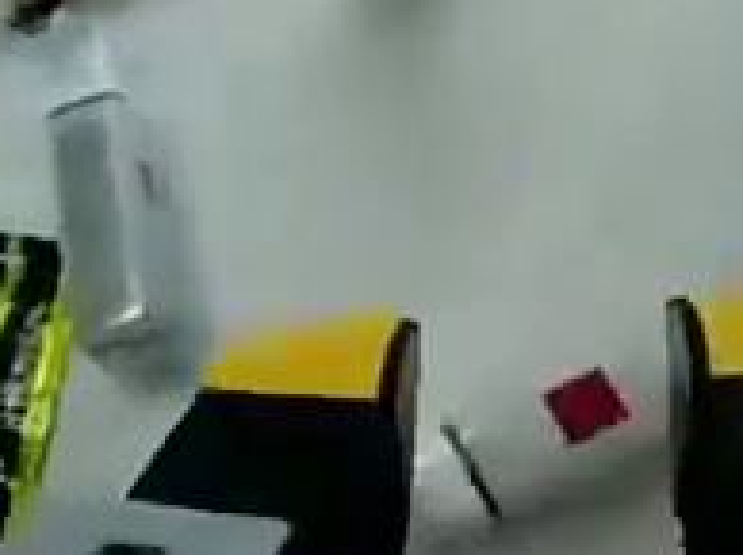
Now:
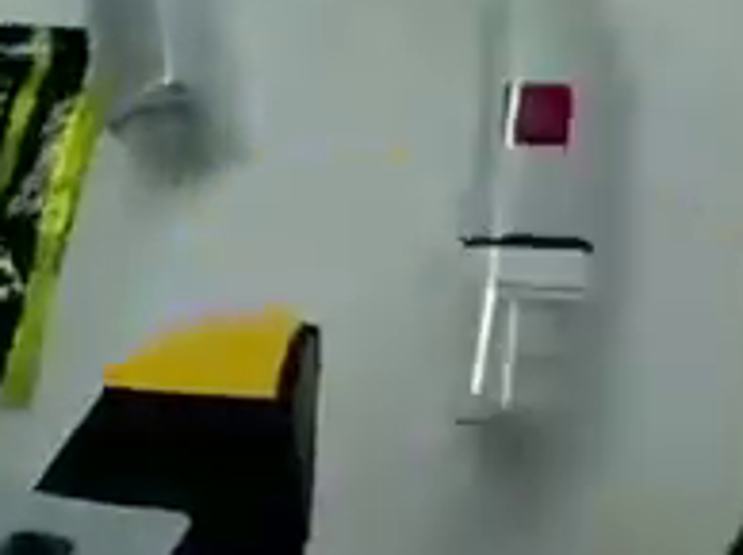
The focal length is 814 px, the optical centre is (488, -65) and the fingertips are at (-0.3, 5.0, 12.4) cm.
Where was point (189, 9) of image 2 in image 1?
[158, 237]
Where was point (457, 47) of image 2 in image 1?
[426, 259]
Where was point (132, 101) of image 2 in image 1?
[104, 332]
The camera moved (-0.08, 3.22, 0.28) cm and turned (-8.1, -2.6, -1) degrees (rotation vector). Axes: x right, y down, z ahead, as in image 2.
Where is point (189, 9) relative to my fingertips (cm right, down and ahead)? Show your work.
In image 1: (158, 237)
Lens distortion: too large to triangulate
Estimated depth ≈ 22.5 cm
Right of the camera ≈ -8.7 cm
Down from the camera ≈ 2.2 cm
Offset = (right, down, depth) − fingertips = (-8.7, 2.2, 22.5) − (-0.3, 5.0, 12.4) = (-8.4, -2.8, 10.1) cm
If I closed now, would that point be between the fingertips? no
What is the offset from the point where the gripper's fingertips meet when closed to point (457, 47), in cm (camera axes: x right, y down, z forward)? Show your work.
In image 1: (426, 259)
Lens distortion: too large to triangulate
Estimated depth ≈ 22.6 cm
Right of the camera = (x − centre x) × depth / focal length = (457 − 488) × 22.6 / 814 = -0.9 cm
Down from the camera = (y − centre y) × depth / focal length = (47 − (-65)) × 22.6 / 814 = 3.1 cm
Offset = (right, down, depth) − fingertips = (-0.9, 3.1, 22.6) − (-0.3, 5.0, 12.4) = (-0.6, -1.9, 10.2) cm
If I closed now, would that point be between the fingertips? no
